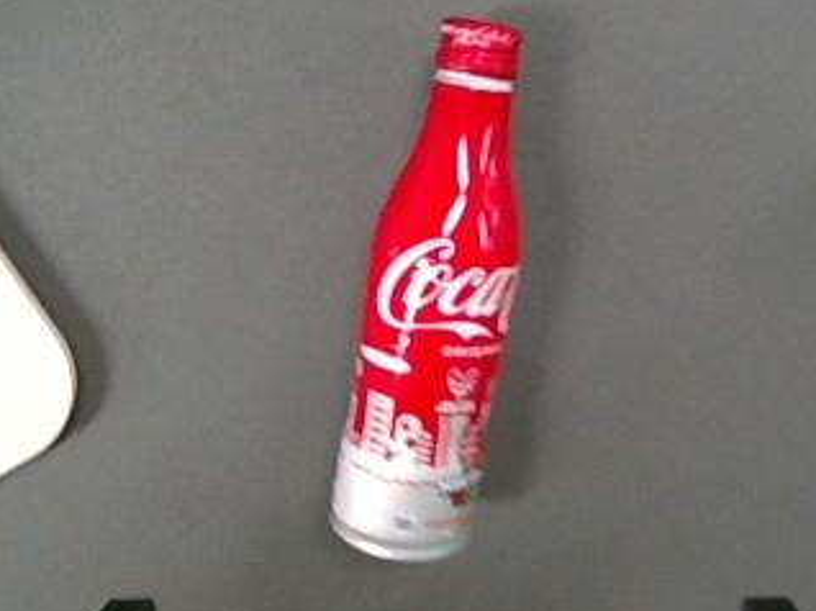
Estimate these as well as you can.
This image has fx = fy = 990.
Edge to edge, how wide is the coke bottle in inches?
A gripper closing on the coke bottle needs an opening of about 1.9 inches.
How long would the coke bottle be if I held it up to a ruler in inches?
Based on the photo, the length of the coke bottle is estimated at 7.2 inches.
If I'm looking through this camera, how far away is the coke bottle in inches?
From where the picture was taken, the coke bottle is about 12.7 inches away.
